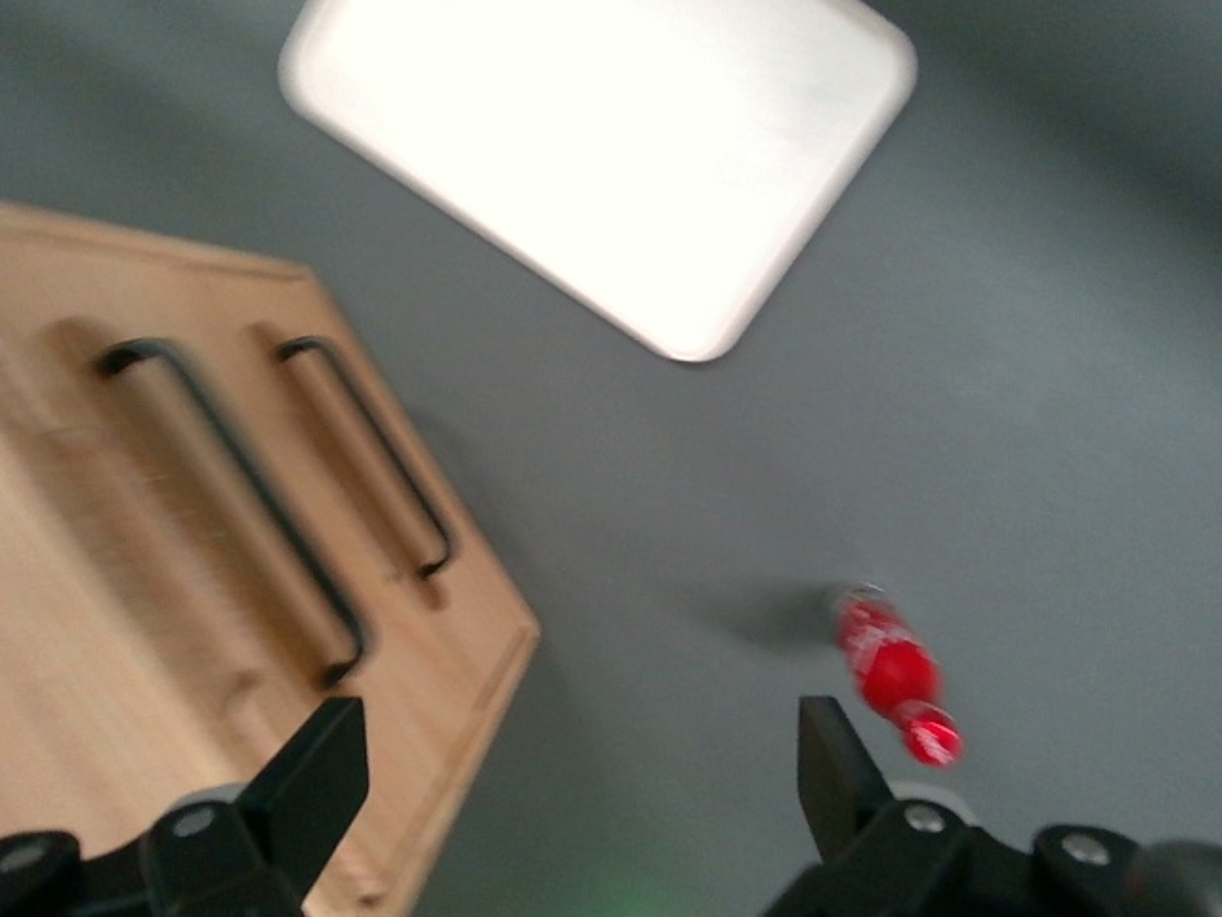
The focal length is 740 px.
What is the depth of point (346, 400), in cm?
46.7
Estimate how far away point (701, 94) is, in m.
0.528
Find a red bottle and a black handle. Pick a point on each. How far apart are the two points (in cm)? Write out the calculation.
Red bottle: at (898, 677), depth ≈ 46.8 cm
Black handle: at (142, 348), depth ≈ 30.4 cm
Gap across the image ≈ 42.0 cm
Depth gap = 46.8 - 30.4 = 16.4 cm
Distance = sqrt(gap across the image^2 + depth gap^2) = sqrt(42.0^2 + 16.4^2) = 45.1 cm
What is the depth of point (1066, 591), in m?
0.566
